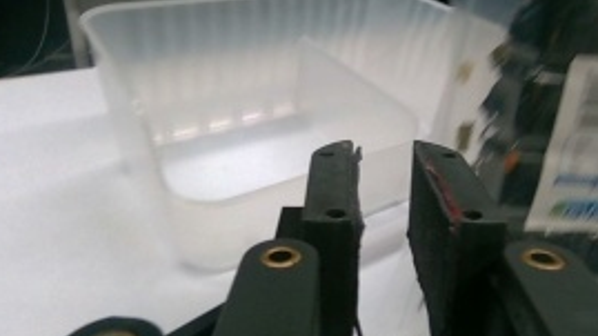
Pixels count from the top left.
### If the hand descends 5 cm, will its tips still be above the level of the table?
yep

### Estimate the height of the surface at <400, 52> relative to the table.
about 4.7 cm

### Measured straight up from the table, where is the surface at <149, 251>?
about 0.0 cm

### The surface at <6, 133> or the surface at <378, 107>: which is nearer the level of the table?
the surface at <6, 133>

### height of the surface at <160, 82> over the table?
about 4.2 cm

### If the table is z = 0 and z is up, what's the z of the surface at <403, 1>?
about 8.5 cm

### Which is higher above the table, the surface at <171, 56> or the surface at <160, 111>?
the surface at <171, 56>

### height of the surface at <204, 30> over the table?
about 7.1 cm

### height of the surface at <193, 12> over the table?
about 8.3 cm

